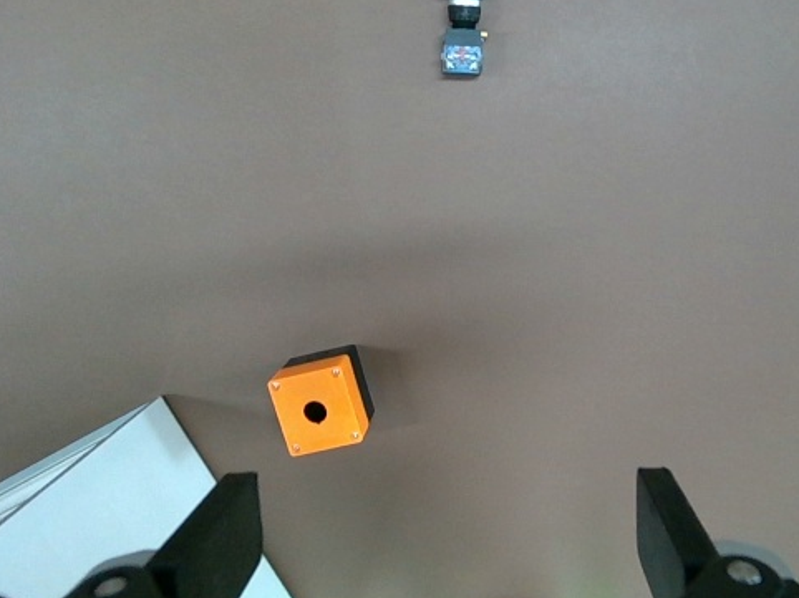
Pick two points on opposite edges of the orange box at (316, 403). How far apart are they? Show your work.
Actual span: about 8.5 cm
Endpoints: (277, 415), (366, 388)
Apparent span = sqrt((366 - 277)^2 + (415 - 388)^2) = 93 px
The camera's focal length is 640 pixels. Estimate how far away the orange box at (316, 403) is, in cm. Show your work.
Depth = focal length * actual span / apparent span = 640 * 8.5 / 93 = 58.5 cm
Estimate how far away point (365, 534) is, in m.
0.689
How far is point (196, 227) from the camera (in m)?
0.631
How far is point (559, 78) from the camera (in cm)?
59.8
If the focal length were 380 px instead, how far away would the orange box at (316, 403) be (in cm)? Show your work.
Depth = focal length * actual span / apparent span = 380 * 8.5 / 93 = 34.7 cm
